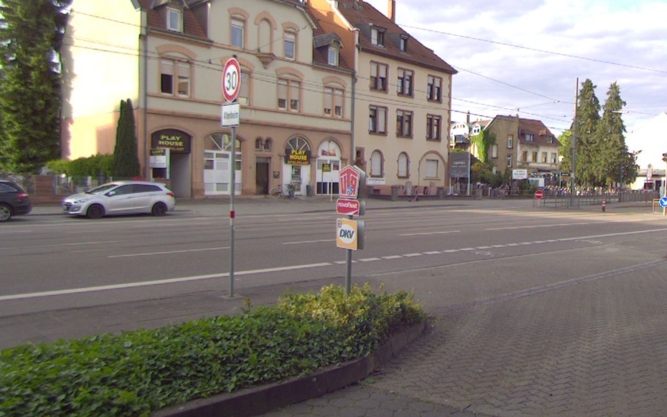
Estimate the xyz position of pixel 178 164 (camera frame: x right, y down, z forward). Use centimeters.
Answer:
(-941, -261, 3808)

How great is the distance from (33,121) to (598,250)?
40.5 metres

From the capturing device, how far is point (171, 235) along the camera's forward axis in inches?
644

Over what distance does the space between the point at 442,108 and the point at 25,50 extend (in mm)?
31958

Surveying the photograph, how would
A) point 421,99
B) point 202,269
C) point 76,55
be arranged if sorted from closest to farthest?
point 202,269, point 76,55, point 421,99

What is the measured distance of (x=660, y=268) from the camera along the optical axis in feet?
36.0

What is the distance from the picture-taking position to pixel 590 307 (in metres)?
7.54

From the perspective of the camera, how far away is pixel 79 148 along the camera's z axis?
40.9 metres

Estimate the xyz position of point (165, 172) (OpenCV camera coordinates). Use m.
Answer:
(-10.46, -2.20, 39.07)

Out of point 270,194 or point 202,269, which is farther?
point 270,194

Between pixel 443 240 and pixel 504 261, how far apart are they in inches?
168

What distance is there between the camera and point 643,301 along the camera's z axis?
25.5ft

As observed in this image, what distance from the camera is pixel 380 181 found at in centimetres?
4746

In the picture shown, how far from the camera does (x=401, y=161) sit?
49317 mm

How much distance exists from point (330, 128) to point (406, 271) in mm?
33184

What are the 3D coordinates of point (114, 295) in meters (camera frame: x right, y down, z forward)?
(-3.20, 1.25, 9.26)

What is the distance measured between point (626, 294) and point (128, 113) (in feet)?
101

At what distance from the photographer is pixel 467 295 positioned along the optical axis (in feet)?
29.0

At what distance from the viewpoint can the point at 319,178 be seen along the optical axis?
4099 cm

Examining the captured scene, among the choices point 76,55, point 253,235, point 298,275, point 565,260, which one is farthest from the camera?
point 76,55

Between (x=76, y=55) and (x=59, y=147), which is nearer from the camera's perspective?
(x=76, y=55)

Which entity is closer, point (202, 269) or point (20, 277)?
point (20, 277)

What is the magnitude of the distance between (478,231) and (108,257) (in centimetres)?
1119
